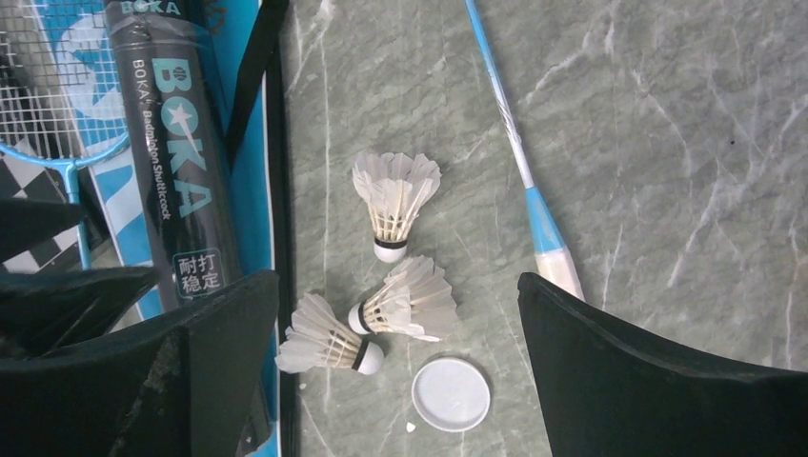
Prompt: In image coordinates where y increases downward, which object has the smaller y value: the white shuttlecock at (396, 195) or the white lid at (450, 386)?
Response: The white shuttlecock

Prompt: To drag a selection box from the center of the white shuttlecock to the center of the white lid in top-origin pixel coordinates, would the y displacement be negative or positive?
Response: Positive

